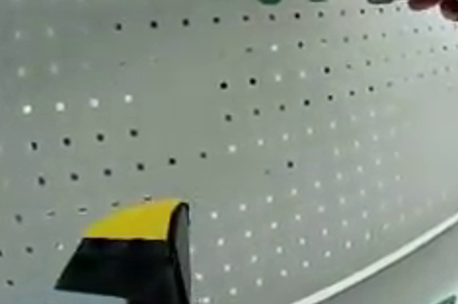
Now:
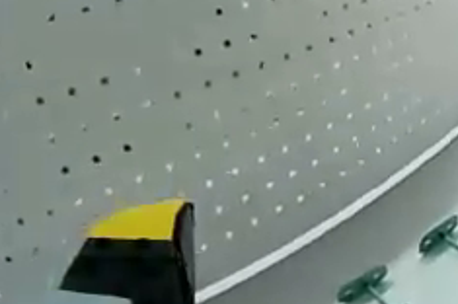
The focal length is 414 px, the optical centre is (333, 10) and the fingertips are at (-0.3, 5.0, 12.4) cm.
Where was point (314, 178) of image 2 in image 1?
[321, 247]
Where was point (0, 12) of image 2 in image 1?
[35, 48]
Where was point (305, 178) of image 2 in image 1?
[312, 246]
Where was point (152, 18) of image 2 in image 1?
[177, 74]
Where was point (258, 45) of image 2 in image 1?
[277, 113]
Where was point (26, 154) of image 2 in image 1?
[41, 189]
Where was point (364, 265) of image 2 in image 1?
out of view
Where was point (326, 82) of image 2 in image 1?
[342, 157]
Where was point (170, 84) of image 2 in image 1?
[191, 145]
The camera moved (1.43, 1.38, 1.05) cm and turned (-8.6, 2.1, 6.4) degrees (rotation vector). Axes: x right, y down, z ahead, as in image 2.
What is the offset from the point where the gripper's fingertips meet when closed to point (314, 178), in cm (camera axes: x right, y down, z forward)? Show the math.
Same point in image 1: (321, 247)
Lens distortion: too large to triangulate
Depth by eye ≈ 36.1 cm
Right of the camera ≈ -1.8 cm
Down from the camera ≈ 15.5 cm
Offset = (right, down, depth) - fingertips = (-1.8, 15.5, 36.1) - (-0.3, 5.0, 12.4) = (-1.5, 10.5, 23.7) cm
Would the fingertips close on that exact spot? no
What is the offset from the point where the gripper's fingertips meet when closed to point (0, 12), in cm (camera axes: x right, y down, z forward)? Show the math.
Same point in image 1: (35, 48)
Lens distortion: too large to triangulate
Depth by eye ≈ 21.0 cm
Right of the camera ≈ -22.2 cm
Down from the camera ≈ 0.1 cm
Offset = (right, down, depth) - fingertips = (-22.2, 0.1, 21.0) - (-0.3, 5.0, 12.4) = (-21.9, -4.9, 8.6) cm
Would the fingertips close on that exact spot? no
